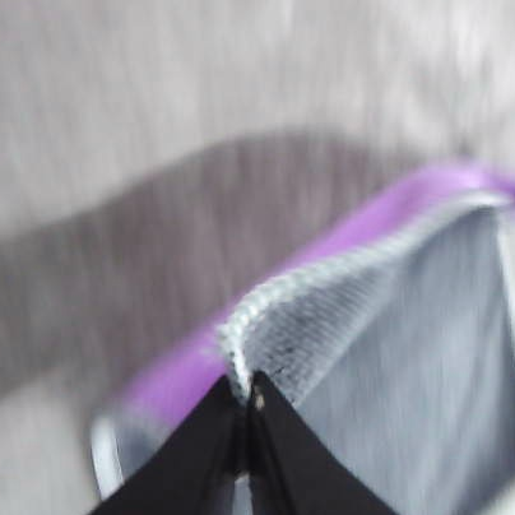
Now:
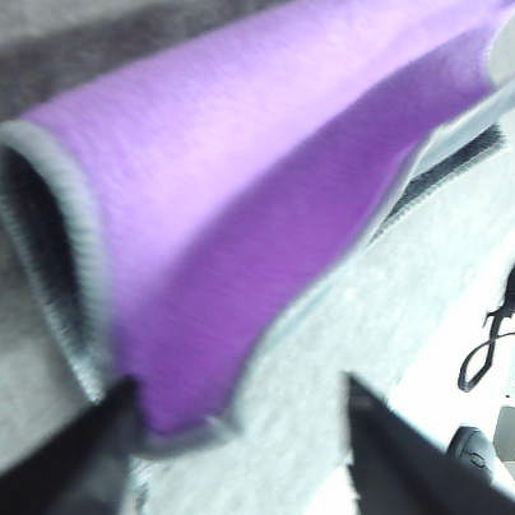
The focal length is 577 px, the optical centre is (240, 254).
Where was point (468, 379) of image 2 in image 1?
out of view
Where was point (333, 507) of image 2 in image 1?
out of view
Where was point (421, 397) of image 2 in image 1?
out of view
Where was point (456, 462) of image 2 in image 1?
on the gripper
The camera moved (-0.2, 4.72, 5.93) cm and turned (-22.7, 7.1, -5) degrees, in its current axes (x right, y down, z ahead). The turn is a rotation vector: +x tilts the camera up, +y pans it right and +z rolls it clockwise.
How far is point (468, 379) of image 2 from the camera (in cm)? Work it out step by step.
In image 1: out of view, so can't triangulate
Depth by eye ≈ 52.3 cm
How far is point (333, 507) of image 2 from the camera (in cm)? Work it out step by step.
In image 1: out of view, so can't triangulate
Depth by eye ≈ 35.6 cm
